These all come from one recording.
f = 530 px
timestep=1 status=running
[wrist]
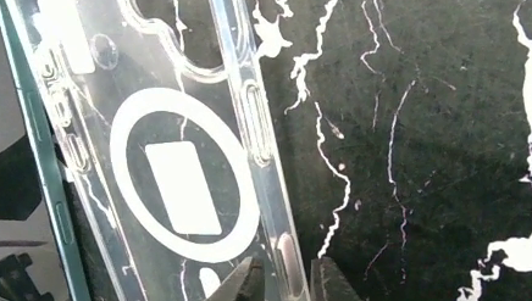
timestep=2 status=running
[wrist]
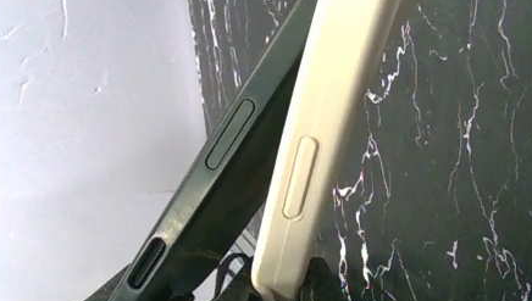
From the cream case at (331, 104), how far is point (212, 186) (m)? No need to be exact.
0.05 meters
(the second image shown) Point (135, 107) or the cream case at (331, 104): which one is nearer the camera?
the cream case at (331, 104)
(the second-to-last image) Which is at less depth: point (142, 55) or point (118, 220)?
point (142, 55)
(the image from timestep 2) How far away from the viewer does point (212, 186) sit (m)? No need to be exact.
0.13 meters
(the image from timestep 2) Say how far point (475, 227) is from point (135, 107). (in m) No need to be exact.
0.55 meters
